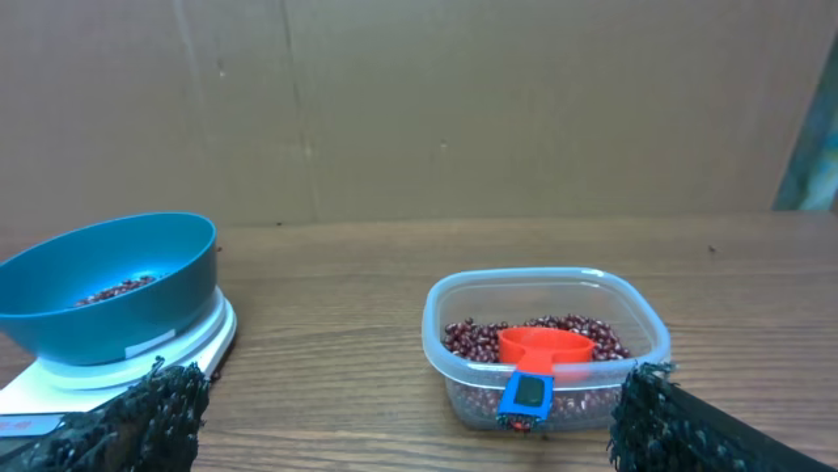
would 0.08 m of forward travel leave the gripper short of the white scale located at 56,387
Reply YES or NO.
YES.
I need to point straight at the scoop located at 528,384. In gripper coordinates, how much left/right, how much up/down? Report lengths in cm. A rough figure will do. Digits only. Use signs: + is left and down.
(-6, 9)
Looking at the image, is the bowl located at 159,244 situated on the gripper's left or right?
left
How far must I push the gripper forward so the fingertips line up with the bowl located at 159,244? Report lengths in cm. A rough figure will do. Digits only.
31
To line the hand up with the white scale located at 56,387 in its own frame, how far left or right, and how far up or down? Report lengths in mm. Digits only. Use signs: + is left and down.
(273, 167)
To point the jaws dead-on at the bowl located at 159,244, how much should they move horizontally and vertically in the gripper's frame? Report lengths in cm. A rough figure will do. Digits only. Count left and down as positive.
(26, 12)
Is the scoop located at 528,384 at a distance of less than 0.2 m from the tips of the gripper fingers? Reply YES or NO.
YES.
